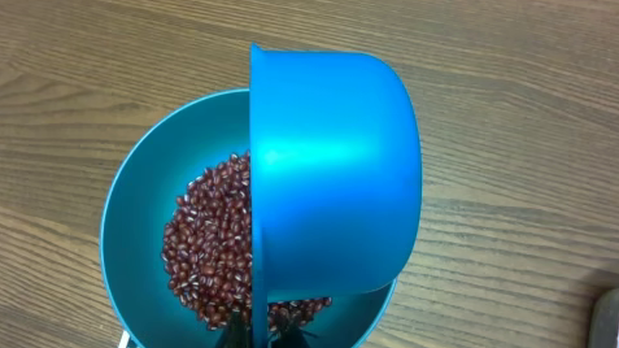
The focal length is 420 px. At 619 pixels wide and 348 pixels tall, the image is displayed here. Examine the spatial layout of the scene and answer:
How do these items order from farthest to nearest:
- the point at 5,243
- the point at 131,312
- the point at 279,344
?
1. the point at 5,243
2. the point at 131,312
3. the point at 279,344

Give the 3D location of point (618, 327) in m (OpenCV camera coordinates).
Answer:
(0.186, 0.093, 0.266)

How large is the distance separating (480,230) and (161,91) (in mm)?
286

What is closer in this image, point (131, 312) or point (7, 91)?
point (131, 312)

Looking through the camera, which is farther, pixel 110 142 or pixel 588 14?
pixel 588 14

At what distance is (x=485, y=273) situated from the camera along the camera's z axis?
321 millimetres

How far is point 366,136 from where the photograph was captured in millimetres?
94

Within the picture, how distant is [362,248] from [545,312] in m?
0.281

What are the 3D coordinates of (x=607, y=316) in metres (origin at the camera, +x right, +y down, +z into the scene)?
(0.194, 0.093, 0.286)

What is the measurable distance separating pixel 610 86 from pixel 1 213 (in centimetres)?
51.4

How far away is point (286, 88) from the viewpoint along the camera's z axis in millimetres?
95

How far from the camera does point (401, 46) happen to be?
0.374m

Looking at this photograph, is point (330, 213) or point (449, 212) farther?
point (449, 212)

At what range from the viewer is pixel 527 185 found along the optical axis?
340 mm

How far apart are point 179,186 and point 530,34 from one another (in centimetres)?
31.8

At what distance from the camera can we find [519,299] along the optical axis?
1.038 feet

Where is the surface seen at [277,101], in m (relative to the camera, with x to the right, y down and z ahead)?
(-0.007, -0.016, 0.093)

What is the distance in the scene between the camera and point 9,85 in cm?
36.4

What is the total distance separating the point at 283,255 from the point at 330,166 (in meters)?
0.022

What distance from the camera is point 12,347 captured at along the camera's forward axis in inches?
11.90

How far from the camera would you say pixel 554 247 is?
327mm

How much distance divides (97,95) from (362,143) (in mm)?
340

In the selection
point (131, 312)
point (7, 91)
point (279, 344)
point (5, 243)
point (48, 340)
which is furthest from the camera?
point (7, 91)
